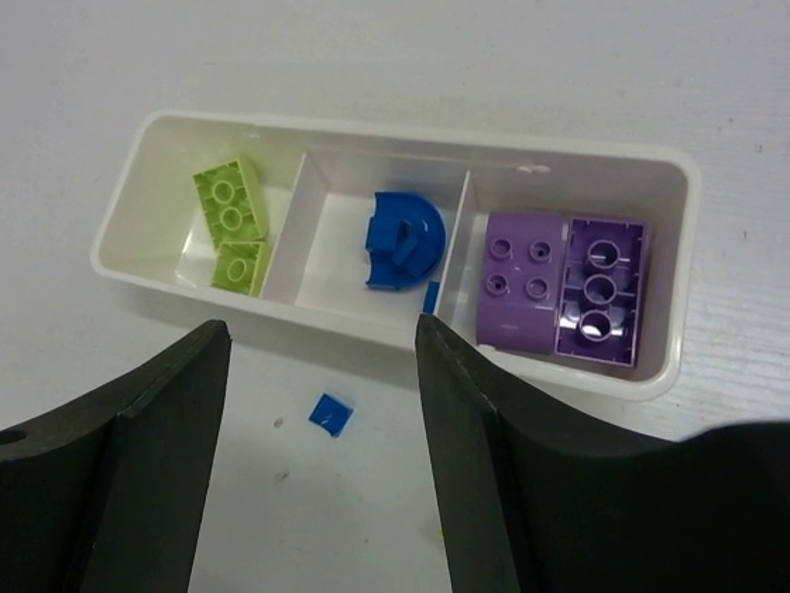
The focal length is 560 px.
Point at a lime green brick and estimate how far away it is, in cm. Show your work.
Location: (233, 205)
Edge pixels: (203, 212), (261, 195)
Apparent span = √((261 − 203)² + (212 − 195)²) = 60 px
Physical span ≈ 3.6 cm
Depth = focal length × physical span ÷ apparent span = 560 × 3.6 ÷ 60 = 33.6 cm
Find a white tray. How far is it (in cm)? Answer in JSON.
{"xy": [320, 168], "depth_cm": 30.5}
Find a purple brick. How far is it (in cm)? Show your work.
Location: (525, 243)
Edge pixels: (482, 277), (560, 285)
Apparent span = √((560 − 482)² + (285 − 277)²) = 78 px
Physical span ≈ 3.2 cm
Depth = focal length × physical span ÷ apparent span = 560 × 3.2 ÷ 78 = 23.0 cm
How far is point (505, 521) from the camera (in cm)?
7.0
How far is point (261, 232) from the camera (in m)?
0.32
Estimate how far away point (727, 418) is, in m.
0.23
